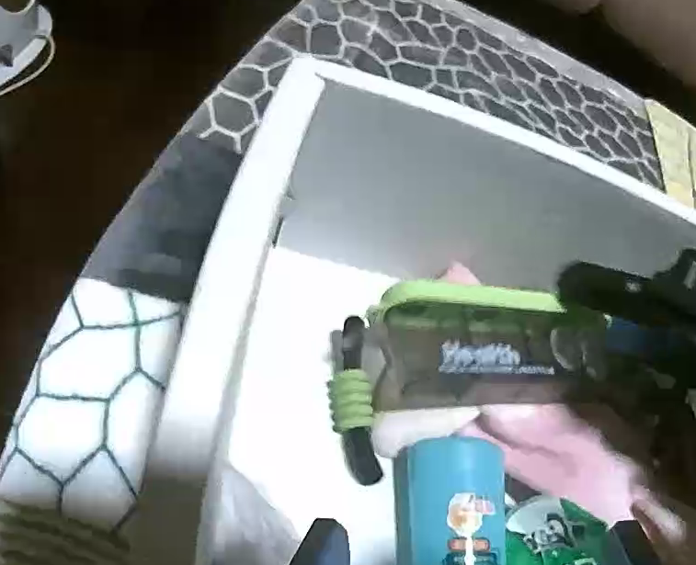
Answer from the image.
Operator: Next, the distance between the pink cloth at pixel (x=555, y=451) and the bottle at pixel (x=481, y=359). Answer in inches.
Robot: Approximately 2.1 inches.
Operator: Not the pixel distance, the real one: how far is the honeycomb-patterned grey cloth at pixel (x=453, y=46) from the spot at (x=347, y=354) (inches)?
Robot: Approximately 11.7 inches.
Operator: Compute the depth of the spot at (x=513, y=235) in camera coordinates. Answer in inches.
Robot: Approximately 9.1 inches.
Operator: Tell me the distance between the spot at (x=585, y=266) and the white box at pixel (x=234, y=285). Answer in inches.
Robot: Approximately 5.7 inches.
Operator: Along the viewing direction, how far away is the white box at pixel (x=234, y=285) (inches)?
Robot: Approximately 5.1 inches.
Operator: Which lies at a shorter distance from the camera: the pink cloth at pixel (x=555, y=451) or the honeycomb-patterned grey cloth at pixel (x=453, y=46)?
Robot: The pink cloth.
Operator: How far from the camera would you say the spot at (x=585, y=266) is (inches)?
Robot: Approximately 8.3 inches.
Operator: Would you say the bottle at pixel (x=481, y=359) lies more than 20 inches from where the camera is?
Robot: No.
